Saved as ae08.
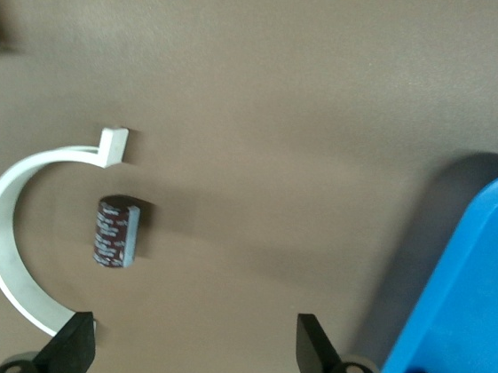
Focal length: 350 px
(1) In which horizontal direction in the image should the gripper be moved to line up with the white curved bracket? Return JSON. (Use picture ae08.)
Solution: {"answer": "left"}
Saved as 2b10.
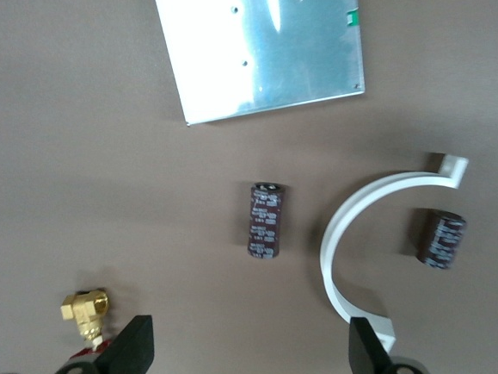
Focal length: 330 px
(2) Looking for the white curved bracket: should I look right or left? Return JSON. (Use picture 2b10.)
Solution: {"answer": "right"}
